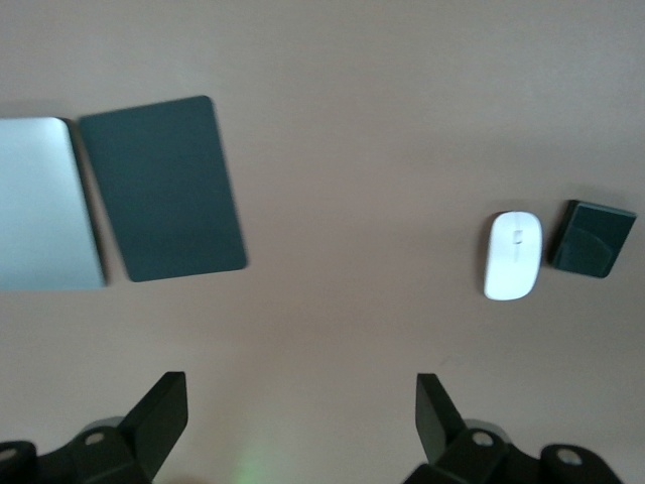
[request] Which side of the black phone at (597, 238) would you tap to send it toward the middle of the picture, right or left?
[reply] right
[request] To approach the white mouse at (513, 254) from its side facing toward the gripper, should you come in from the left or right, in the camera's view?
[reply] left
